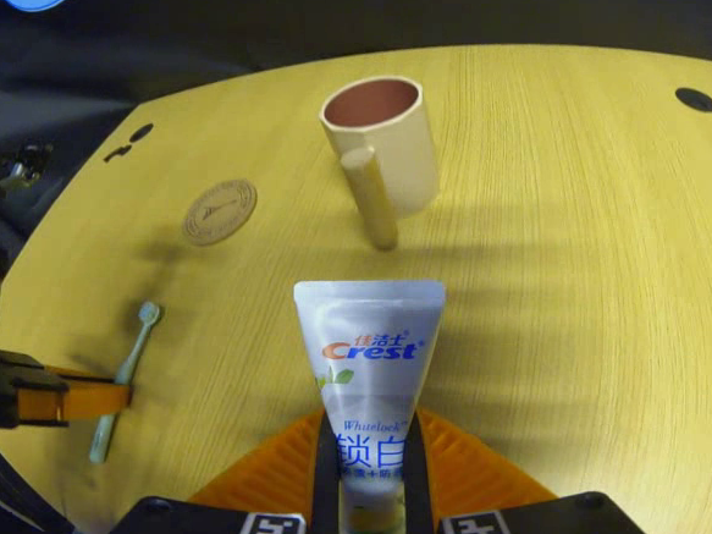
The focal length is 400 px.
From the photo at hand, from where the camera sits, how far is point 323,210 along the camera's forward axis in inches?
14.35

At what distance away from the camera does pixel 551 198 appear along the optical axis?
296 millimetres

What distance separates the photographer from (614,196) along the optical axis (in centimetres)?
27.7

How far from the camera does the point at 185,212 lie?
0.430 meters

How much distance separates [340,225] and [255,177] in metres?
0.147

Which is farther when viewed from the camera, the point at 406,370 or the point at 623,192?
the point at 623,192

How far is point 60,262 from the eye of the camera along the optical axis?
1.559 ft

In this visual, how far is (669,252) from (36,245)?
0.892m

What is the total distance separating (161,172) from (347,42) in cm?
34.7

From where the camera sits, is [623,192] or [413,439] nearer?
[413,439]

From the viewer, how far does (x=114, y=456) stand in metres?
0.273

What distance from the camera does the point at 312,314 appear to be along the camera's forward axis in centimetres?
12.6

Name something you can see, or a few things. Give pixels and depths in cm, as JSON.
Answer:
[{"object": "cup", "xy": [381, 137], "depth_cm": 26.4}, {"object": "toothbrush", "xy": [126, 375], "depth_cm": 31.2}, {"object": "white toothpaste tube", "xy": [370, 357], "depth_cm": 12.4}]

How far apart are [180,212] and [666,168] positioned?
0.528 meters

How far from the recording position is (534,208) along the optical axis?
29.7 cm

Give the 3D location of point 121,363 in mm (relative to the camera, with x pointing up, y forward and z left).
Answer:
(-113, 330, 231)

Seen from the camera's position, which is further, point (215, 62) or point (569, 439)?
point (215, 62)

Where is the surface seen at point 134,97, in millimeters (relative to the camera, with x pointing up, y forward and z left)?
(395, 664, 473)
